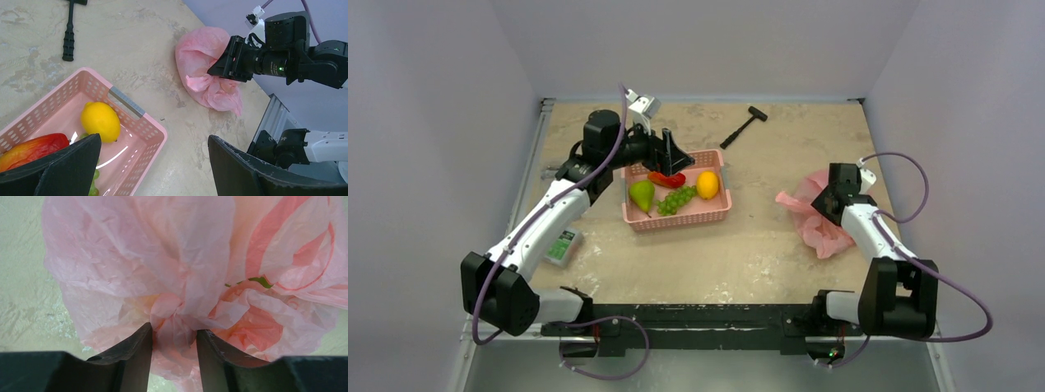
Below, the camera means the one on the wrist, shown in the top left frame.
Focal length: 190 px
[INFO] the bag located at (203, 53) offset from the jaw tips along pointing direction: 39 cm
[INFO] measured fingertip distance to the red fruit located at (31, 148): 25 cm
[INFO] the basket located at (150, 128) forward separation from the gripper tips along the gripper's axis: 14 cm
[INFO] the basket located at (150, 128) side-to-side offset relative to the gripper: left by 2 cm
